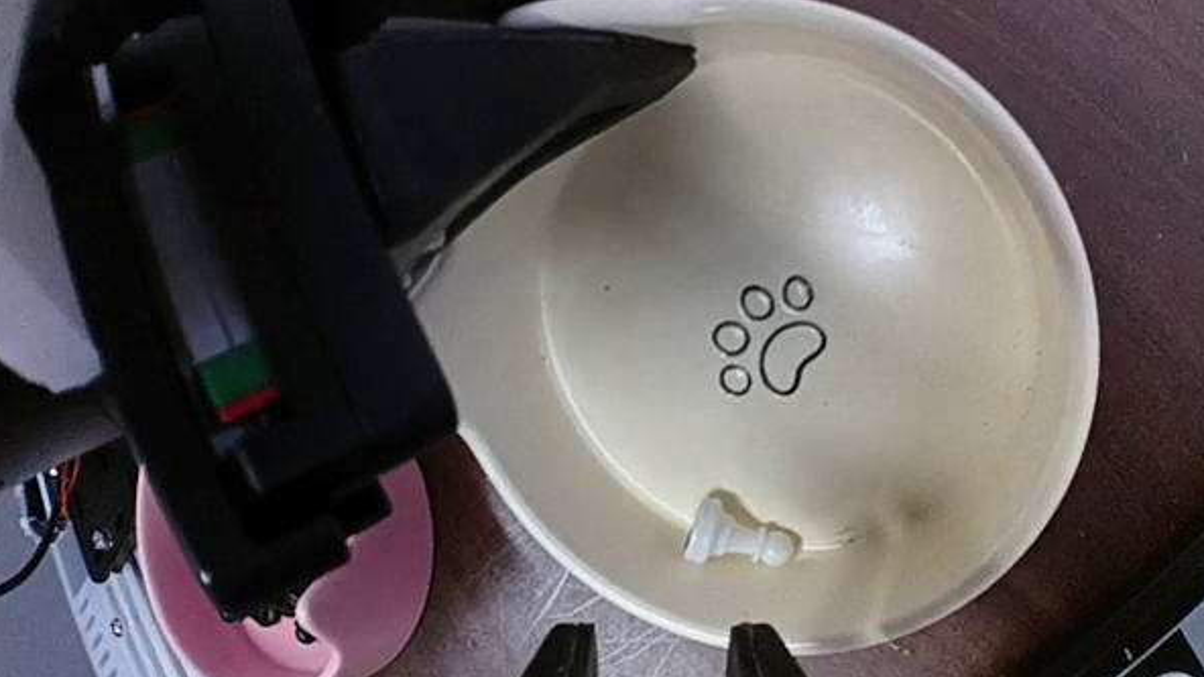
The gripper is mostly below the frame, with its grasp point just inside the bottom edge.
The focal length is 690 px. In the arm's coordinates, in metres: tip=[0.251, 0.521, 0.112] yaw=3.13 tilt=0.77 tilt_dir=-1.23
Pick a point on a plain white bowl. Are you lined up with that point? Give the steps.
Plain white bowl: at (798, 293)
Where the gripper would land if lowered vertically: (736, 602)
Error right in the picture ≈ 0.018 m
Error up in the picture ≈ 0.064 m
Picture right, in the arm's axes = (cos(yaw), sin(yaw)) = (cos(3.13), sin(3.13)) = (-1.000, 0.012)
Picture up, in the arm's axes = (-sin(yaw), cos(yaw)) = (-0.012, -1.000)
Move = error right × picture right + error up × picture up = 0.018 × (-1.000, 0.012) + 0.064 × (-0.012, -1.000) = (-0.019, -0.064) m
Target = tip + move = (0.251, 0.521) + (-0.019, -0.064) = (0.232, 0.457) m
Distance to move = √((-0.019)² + (-0.064)²) = 0.067 m
Lined up (within 0.02 m)? 0.067 ≥ 0.02, so no
